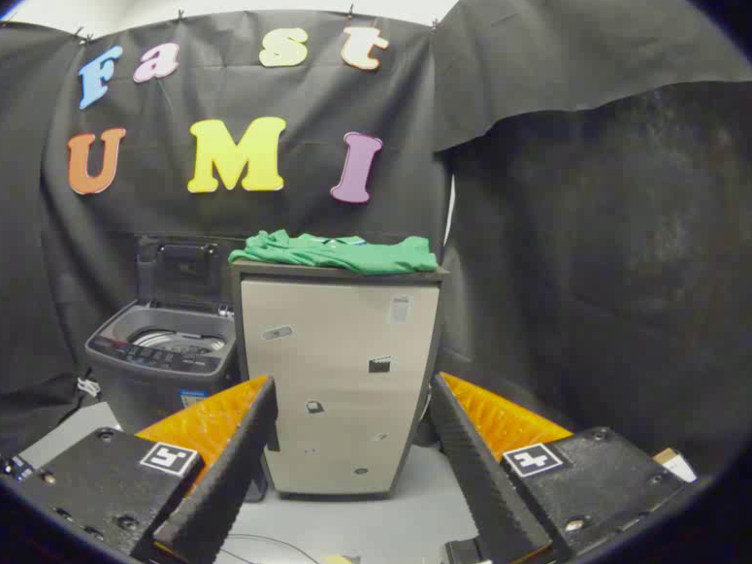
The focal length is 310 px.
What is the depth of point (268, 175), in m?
1.07
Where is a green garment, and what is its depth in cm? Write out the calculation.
Pixel: (306, 250)
Edges: (245, 248), (435, 257)
Span in the image = √((435 − 245)² + (257 − 248)²) = 190 px
Actual span ≈ 35.1 cm
Depth = focal length × actual span / span in the image = 310 × 35.1 / 190 = 57.3 cm
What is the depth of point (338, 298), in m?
0.54
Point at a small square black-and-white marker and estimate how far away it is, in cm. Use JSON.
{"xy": [534, 459], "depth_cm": 6.2}
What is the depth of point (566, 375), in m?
0.58
